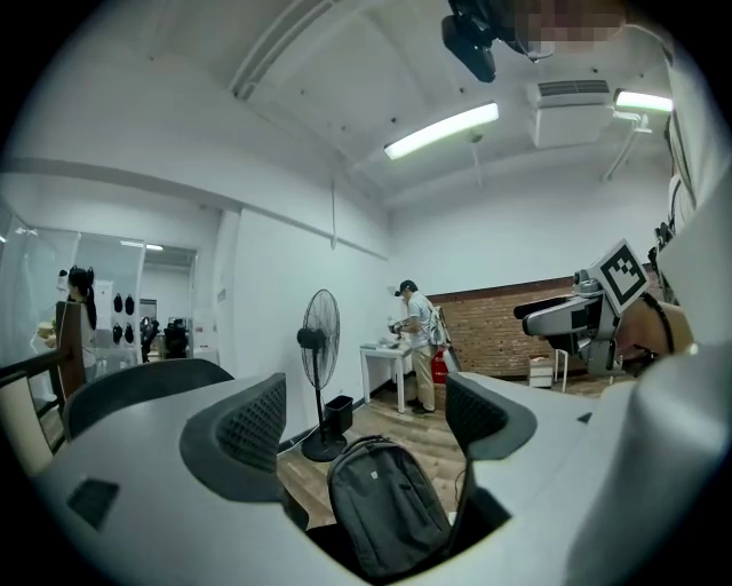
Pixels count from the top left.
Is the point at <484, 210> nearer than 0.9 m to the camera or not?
no
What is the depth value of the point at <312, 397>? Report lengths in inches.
60 in
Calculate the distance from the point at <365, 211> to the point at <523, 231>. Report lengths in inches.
95 in
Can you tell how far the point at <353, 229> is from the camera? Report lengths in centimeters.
236 cm
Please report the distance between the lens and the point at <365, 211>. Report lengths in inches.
104 in
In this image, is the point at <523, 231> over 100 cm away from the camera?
yes
